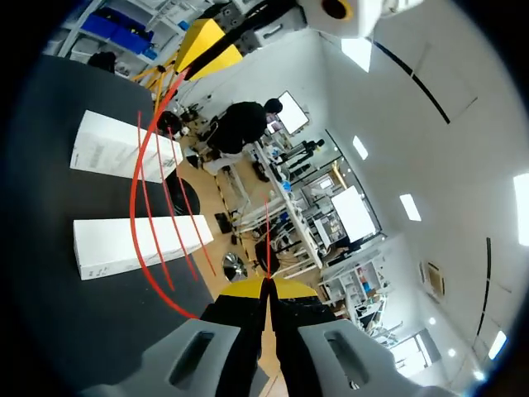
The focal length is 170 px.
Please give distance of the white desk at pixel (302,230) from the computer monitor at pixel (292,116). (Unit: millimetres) about 1566 mm
